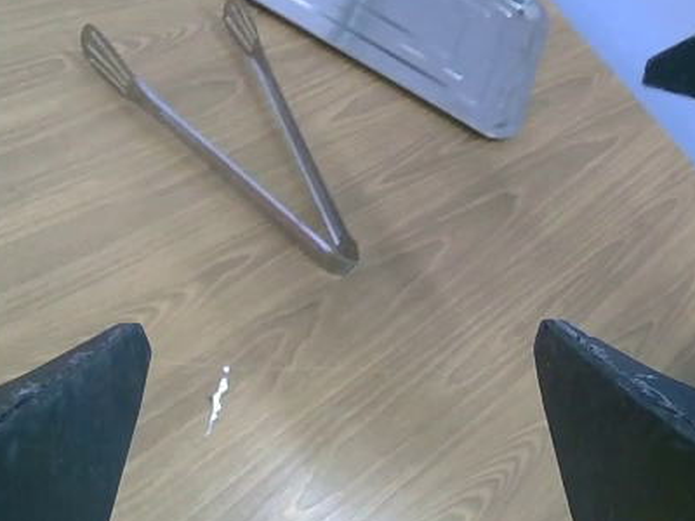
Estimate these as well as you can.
The small white scrap at (223, 384) sits on which side of the fingers, left or right? Left
Along the approach direction, how far is the small white scrap at (223, 384) past the fingertips? Roughly is fine. Roughly 14 centimeters
